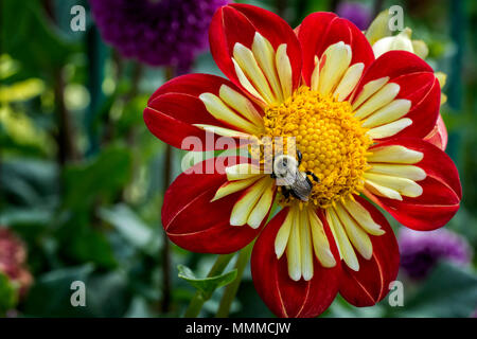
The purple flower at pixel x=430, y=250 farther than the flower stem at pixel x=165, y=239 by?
3.7 inches.
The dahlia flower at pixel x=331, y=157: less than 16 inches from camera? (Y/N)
Y.
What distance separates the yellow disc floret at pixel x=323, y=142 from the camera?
8.3 inches.
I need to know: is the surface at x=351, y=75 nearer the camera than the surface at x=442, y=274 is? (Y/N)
Y.
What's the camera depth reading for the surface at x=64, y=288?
11.4 inches.
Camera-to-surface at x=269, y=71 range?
8.4 inches.
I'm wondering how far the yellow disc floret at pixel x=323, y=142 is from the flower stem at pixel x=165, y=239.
3.2 inches.
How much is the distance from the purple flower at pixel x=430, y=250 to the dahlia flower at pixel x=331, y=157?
6.7 inches.
